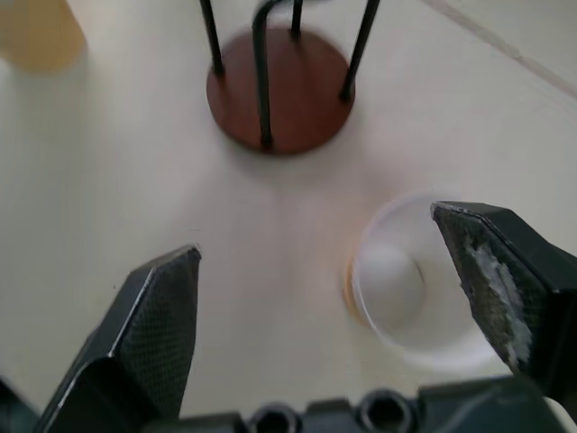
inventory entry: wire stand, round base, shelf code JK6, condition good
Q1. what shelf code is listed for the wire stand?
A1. the shelf code listed is JK6.

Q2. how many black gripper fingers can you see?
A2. there are two black gripper fingers.

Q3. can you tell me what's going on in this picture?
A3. a robot gripper is open over a pale surface, with a white-lined cup by its right finger, a brown-based stand with dark rods further back, and a blurry tan object in the top left corner.

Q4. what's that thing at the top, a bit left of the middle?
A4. it's a stand-like object with a round reddish-brown base and dark rods rising from it.

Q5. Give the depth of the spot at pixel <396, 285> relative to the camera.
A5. 22.6 centimetres

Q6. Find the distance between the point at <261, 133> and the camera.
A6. 23.7 centimetres

